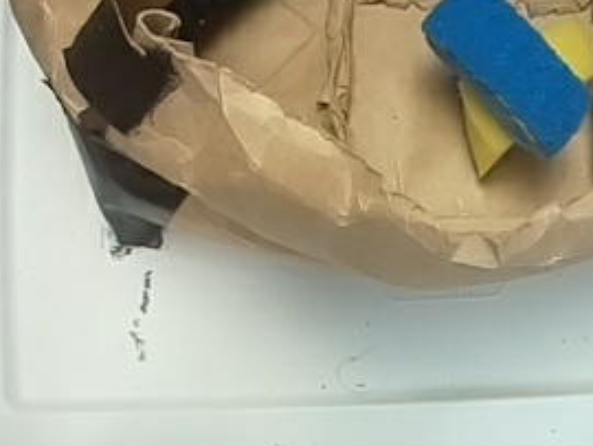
Question: In this image, which is closer: the spot located at x=427, y=376 or the surface at x=365, y=190? Format: JSON
Answer: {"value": "surface at x=365, y=190"}

Question: Between the spot located at x=427, y=376 and the surface at x=365, y=190, what's the distance in centimeters? Format: JSON
Answer: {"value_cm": 13}

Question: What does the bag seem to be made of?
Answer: It seems to be made of crumpled brown paper.

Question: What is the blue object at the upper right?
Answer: A blue sponge-like block

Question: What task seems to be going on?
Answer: It looks like items are being put into or taken out of an open container.

Question: How far from the camera would you say the surface at x=341, y=354 is in centimeters? Format: JSON
Answer: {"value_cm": 28}

Question: camera distance: the surface at x=453, y=45 less than the surface at x=86, y=233? Format: JSON
Answer: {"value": true}

